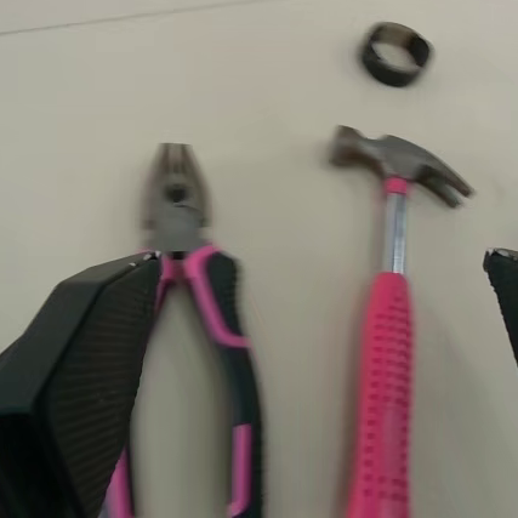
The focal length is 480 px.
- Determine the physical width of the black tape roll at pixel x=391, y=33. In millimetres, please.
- Somewhere near 41 millimetres.
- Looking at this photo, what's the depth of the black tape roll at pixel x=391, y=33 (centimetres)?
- Its depth is about 29.7 centimetres.
